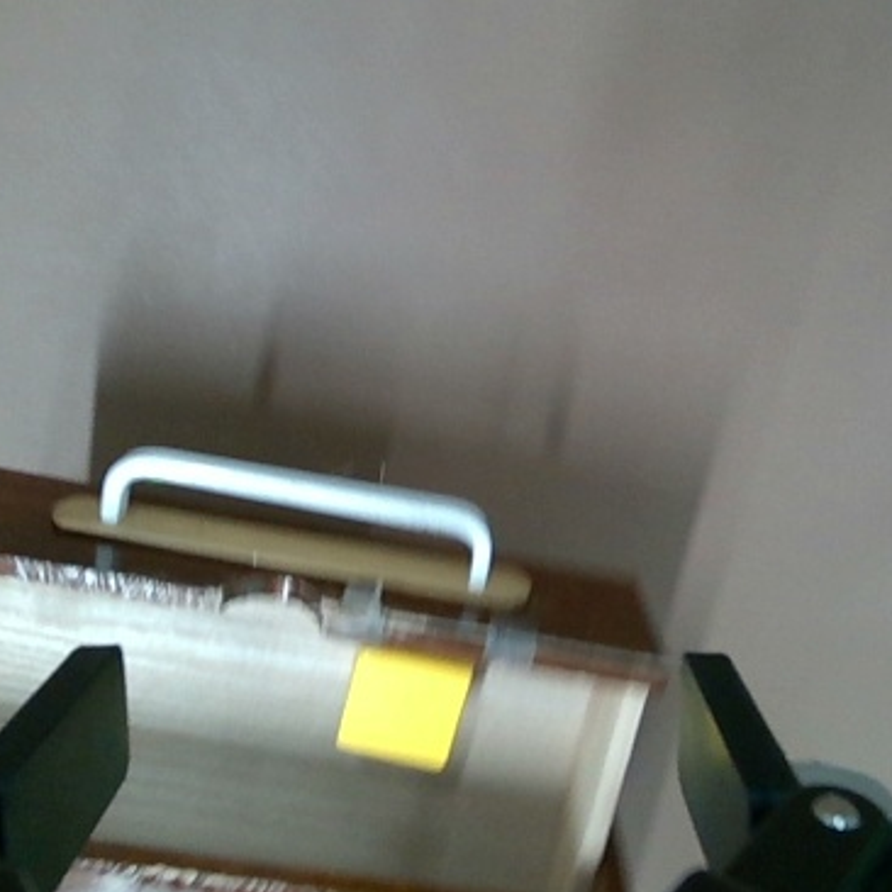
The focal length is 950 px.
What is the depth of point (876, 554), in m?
0.57
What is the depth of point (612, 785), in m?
0.41
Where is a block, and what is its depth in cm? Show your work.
Location: (405, 707)
Edges: (346, 691), (460, 718)
Span in the image = √((460 − 346)² + (718 − 691)²) = 117 px
Real span ≈ 5.2 cm
Distance = focal length × real span ÷ span in the image = 950 × 5.2 ÷ 117 = 42.2 cm
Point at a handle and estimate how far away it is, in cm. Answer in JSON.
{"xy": [300, 488], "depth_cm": 39.9}
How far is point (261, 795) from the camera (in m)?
0.47
